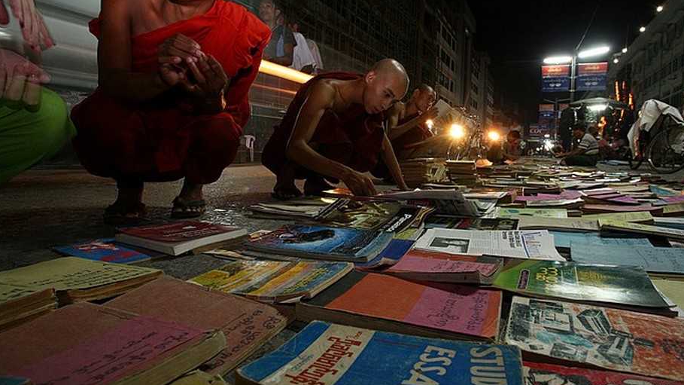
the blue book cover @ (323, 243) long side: 22 cm
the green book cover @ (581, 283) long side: 20 cm
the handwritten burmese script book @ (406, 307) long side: 21 cm
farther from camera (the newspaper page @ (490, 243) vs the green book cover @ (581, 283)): the newspaper page
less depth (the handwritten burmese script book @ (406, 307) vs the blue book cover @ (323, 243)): the handwritten burmese script book
